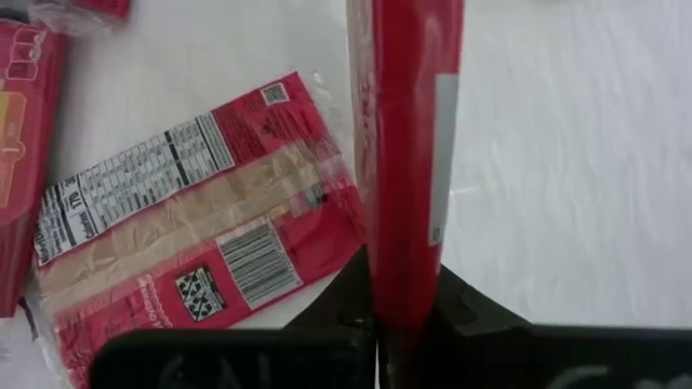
The actual distance between point (659, 38) and point (104, 283) is close to 12.6 inches.
Relative to the camera, point (104, 283) sits at a depth of 6.3 inches.
The z-distance from the camera to point (76, 63) is 7.7 inches.
Looking through the camera, point (659, 38) is about 7.8 inches away.
The picture puts point (69, 143) at a depth of 7.4 inches.
